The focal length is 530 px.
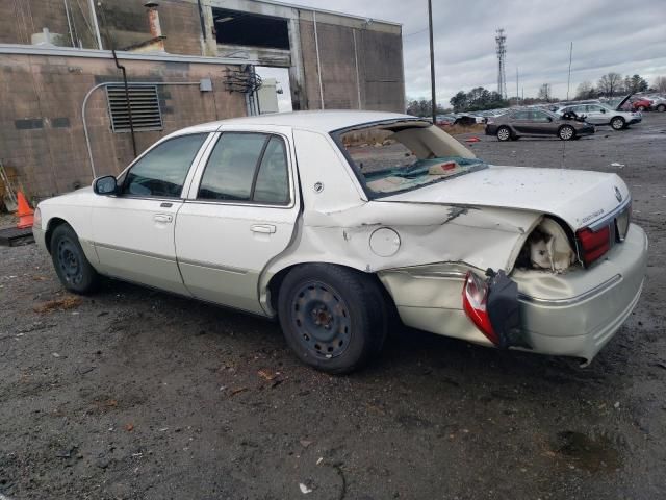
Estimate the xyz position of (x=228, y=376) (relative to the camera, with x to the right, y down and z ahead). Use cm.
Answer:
(-68, 82, 343)

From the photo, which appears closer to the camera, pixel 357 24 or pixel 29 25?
pixel 29 25

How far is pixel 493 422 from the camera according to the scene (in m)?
2.76

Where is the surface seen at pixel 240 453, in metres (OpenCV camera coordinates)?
(-0.46, 1.02, 2.64)

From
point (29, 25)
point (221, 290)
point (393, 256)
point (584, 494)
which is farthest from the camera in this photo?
point (29, 25)

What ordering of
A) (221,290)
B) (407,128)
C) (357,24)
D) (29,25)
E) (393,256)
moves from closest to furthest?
(393,256), (221,290), (407,128), (29,25), (357,24)

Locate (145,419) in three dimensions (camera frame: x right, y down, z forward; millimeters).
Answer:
(-1067, 961, 2992)

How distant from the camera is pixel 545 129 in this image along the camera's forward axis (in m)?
23.1

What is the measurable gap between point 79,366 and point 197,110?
13.2m

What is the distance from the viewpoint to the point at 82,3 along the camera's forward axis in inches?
858

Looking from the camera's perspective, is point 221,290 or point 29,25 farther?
point 29,25

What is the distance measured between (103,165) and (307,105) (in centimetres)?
2124

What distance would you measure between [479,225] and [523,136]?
23299 mm

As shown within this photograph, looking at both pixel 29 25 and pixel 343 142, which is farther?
pixel 29 25

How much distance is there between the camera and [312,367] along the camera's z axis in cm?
338

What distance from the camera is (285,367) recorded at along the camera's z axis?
351 centimetres

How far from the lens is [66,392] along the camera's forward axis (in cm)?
335

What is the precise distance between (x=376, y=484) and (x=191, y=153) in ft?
8.75

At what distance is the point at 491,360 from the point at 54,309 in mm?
3887

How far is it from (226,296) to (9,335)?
80.5 inches

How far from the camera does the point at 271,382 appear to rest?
3316 mm

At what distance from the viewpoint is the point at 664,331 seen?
365 cm

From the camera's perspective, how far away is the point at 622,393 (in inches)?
115
